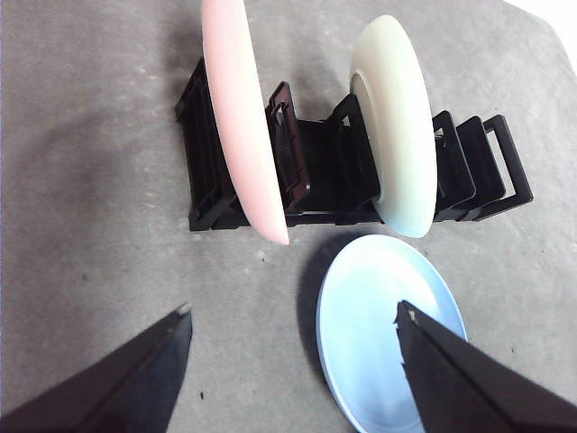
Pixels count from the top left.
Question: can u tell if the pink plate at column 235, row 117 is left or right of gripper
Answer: Left.

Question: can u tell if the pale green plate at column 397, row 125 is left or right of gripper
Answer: Right.

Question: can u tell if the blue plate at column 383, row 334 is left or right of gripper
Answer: Right.

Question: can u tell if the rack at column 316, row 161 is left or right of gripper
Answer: Right.

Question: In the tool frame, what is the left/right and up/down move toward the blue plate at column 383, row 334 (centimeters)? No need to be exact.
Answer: 9 cm right, 18 cm down.

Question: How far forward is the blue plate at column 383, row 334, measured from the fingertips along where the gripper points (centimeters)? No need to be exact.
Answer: Approximately 24 cm.

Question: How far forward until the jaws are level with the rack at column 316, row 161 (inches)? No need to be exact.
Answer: Approximately 13 in.

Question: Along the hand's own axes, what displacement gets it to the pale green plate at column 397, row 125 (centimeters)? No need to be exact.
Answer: 7 cm right, 3 cm up, 20 cm forward.

